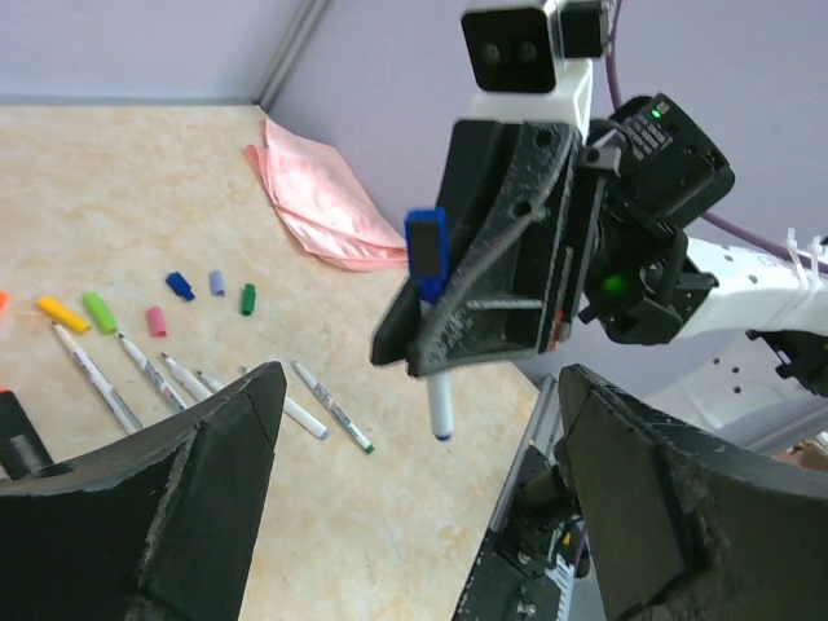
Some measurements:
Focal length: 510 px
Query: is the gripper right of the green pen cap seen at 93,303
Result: Yep.
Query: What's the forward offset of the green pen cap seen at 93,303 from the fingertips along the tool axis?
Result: Something like 20.9 centimeters.
